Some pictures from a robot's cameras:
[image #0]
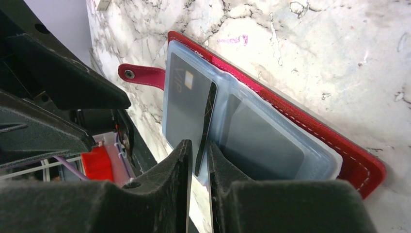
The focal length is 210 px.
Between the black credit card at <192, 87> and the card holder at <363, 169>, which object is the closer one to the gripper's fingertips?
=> The black credit card.
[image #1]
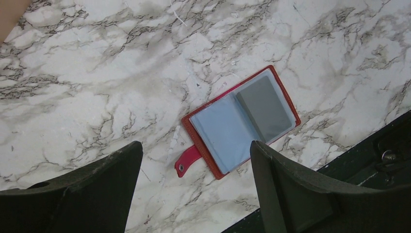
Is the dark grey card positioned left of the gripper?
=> No.
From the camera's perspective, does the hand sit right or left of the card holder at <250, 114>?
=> Left.
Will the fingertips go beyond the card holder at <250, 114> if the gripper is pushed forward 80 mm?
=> No.
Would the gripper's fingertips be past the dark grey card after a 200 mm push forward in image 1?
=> Yes.
